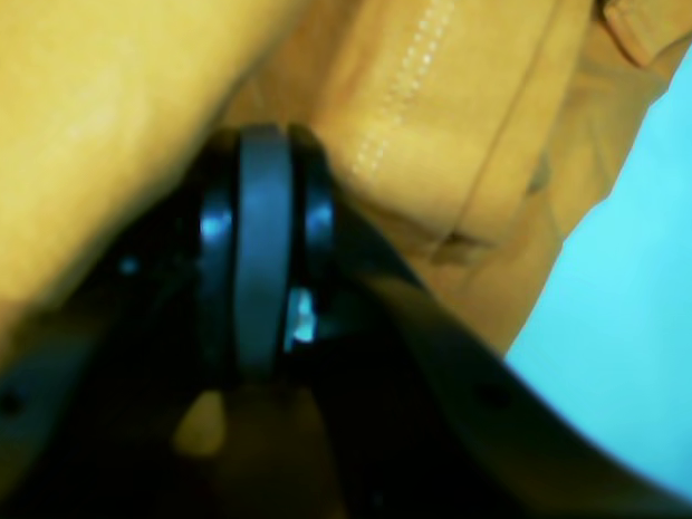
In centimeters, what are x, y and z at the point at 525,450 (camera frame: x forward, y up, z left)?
(6.3, -1.8, -1.7)

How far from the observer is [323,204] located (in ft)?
0.315

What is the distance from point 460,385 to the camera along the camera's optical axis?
71 mm

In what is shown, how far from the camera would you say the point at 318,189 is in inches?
3.81

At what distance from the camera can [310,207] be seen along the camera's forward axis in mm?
96

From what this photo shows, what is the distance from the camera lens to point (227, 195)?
95mm

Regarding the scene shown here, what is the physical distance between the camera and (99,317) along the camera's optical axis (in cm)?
7.6

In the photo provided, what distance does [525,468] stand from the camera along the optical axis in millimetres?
61

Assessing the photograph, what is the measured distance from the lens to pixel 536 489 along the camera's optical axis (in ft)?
0.193

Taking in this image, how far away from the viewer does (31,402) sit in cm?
6.1
